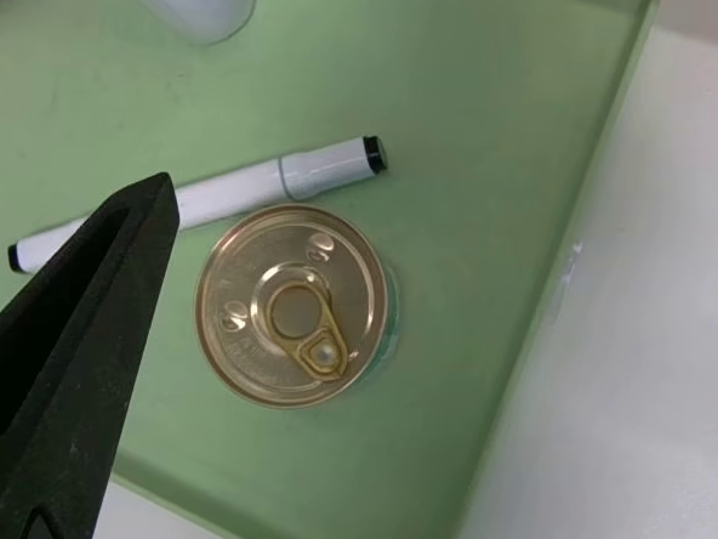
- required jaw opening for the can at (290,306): 2.6 inches
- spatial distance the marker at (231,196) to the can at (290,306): 2.2 inches
